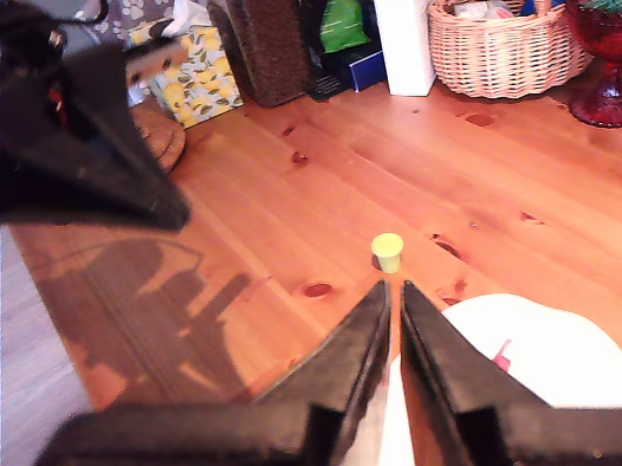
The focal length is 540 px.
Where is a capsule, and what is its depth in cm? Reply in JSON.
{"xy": [387, 250], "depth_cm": 50.4}
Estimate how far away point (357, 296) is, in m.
0.503
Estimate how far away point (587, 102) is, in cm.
66.7
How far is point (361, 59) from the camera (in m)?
0.772
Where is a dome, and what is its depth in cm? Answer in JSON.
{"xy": [556, 354], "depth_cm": 40.8}
